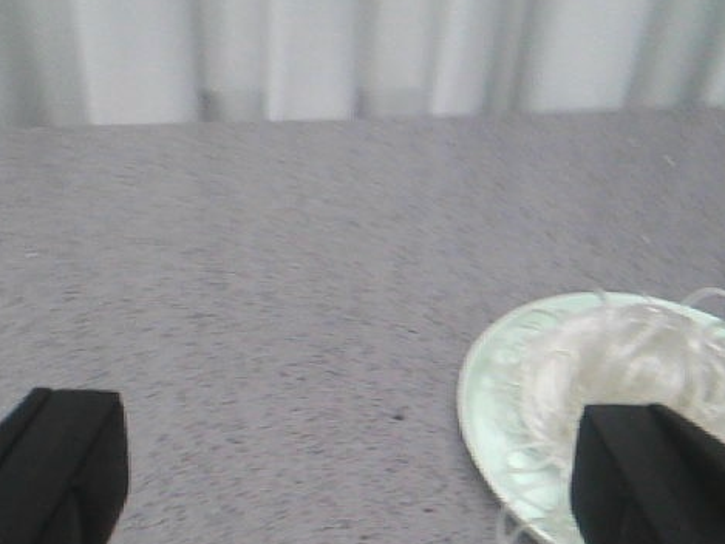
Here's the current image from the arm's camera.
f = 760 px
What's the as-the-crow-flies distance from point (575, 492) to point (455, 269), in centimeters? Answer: ~38.1 cm
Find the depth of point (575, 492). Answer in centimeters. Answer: ~10.7 cm
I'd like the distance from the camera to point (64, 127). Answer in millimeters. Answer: ~621 mm
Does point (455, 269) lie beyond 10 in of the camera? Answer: yes
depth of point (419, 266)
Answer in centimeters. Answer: ~48.6 cm
